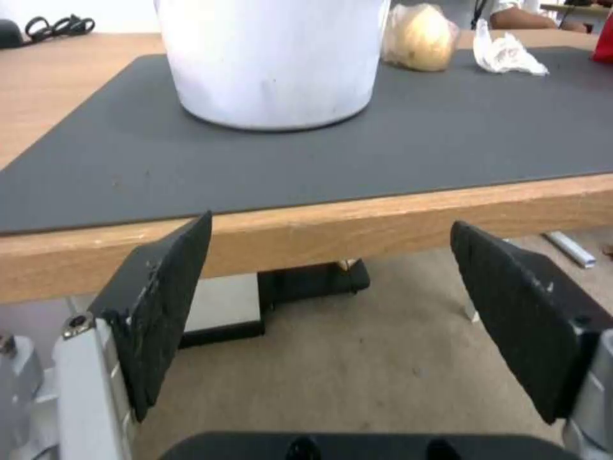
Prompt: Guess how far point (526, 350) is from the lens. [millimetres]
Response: 87 millimetres or so.

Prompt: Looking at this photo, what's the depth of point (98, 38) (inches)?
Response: Its depth is about 23.5 inches.

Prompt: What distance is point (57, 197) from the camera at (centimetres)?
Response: It's about 17.6 centimetres away.

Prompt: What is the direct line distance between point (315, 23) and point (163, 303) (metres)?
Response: 0.181 metres or so.

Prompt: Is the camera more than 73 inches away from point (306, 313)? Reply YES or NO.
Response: NO

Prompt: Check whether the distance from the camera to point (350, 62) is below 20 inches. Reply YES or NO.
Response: YES

